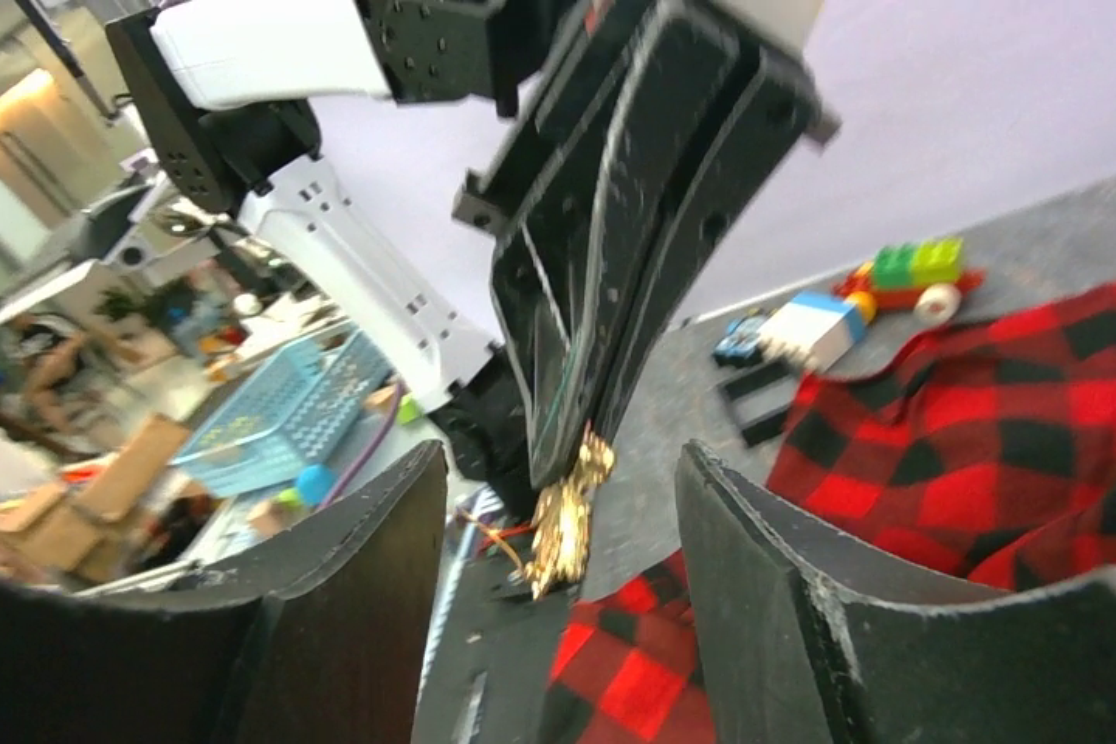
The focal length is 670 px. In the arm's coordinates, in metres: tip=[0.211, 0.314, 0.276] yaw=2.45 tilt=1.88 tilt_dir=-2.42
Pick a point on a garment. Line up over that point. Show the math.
Garment: at (1020, 461)
Spot straight below the gripper: (593, 504)
Offset right in the image ≈ 0.166 m
Offset up in the image ≈ 0.169 m
Image right, in the arm's axes = (cos(yaw), sin(yaw)) = (cos(2.45), sin(2.45)) = (-0.770, 0.638)
Image up, in the arm's axes = (-sin(yaw), cos(yaw)) = (-0.638, -0.770)
Move = offset right × image right + offset up × image up = 0.166 × (-0.770, 0.638) + 0.169 × (-0.638, -0.770) = (-0.236, -0.024) m
Goal = tip + move = (0.211, 0.314) + (-0.236, -0.024) = (-0.025, 0.290) m
Distance to move = √((-0.236)² + (-0.024)²) = 0.237 m
Already lined up (within 0.02 m)? 0.237 ≥ 0.02, so no
